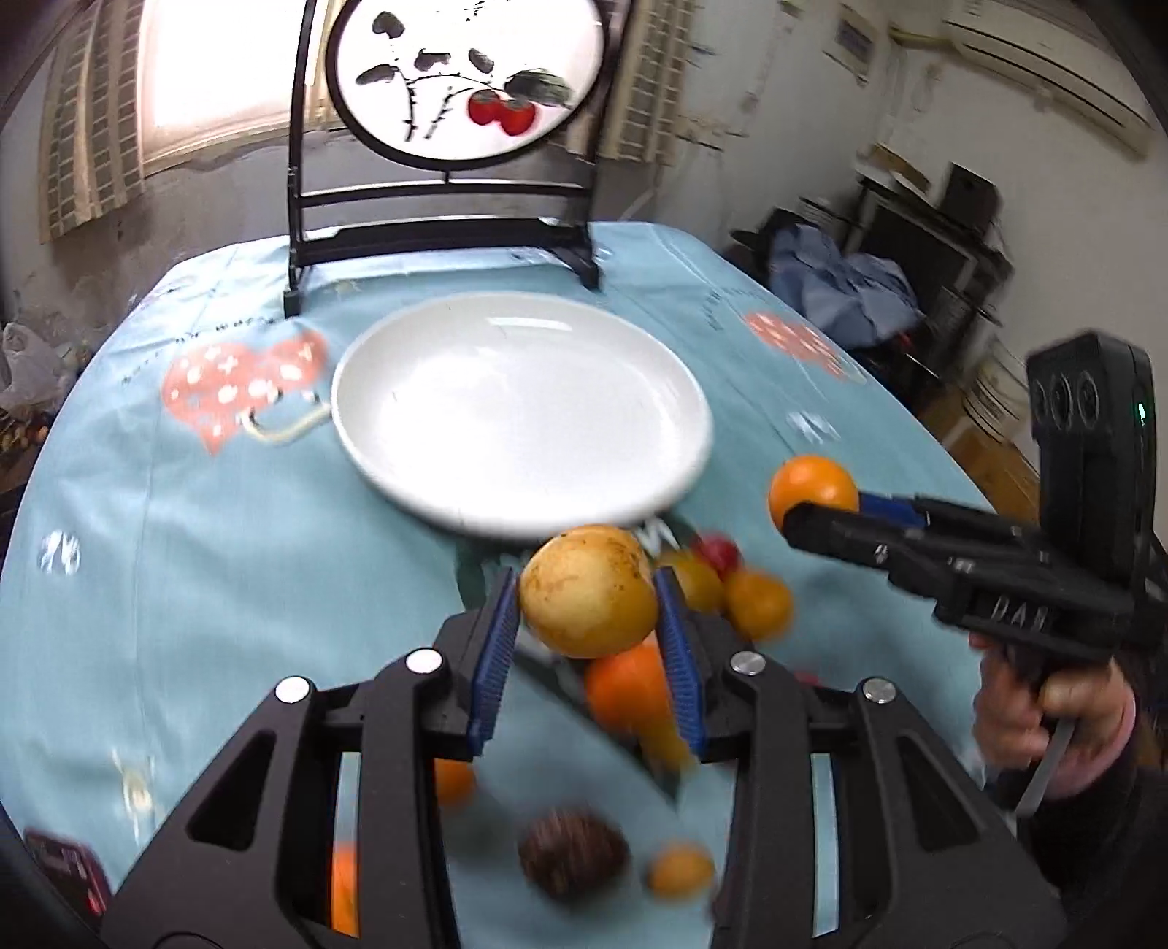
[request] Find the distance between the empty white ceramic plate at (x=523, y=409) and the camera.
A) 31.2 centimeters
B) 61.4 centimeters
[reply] A
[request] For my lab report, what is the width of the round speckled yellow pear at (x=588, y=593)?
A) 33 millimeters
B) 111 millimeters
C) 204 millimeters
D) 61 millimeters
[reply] A
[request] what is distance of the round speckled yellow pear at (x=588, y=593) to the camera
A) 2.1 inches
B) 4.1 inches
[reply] B
